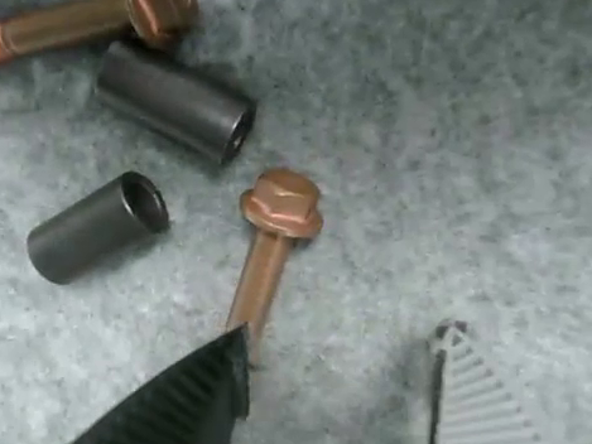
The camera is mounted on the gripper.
- Tell me which of the point at x=261, y=358 and the point at x=385, y=51 is more distant from the lens. Format: JSON
- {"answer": "point at x=261, y=358"}
- Please give distance of the point at x=354, y=245 from the loose bolt at x=273, y=239. Use centimetres. Format: JSON
- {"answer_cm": 2.2}
- How far from the camera would you say the loose bolt at x=273, y=239 is (centimetres)? Format: JSON
- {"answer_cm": 13.7}
- Using depth, how far is the point at x=385, y=51 from the point at x=11, y=223 (centimetres)? Format: JSON
- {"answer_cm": 11.6}
- The point at x=219, y=318 — depth (centimetres)? Format: JSON
- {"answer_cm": 16.1}
- does the point at x=354, y=245 exceed 20 cm in distance from the camera
Format: JSON
- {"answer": false}
